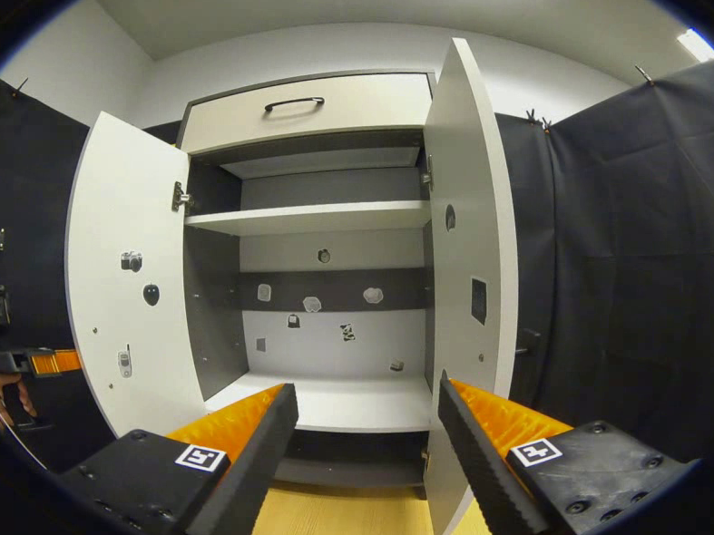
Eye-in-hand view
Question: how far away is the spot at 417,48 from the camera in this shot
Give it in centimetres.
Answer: 28.7 centimetres

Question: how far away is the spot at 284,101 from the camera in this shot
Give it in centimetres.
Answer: 12.6 centimetres

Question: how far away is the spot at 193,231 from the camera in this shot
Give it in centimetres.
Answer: 15.3 centimetres

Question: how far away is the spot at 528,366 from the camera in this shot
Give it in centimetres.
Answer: 27.0 centimetres

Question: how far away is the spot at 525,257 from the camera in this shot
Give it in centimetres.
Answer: 27.4 centimetres

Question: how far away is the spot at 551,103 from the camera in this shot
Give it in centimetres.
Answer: 30.2 centimetres

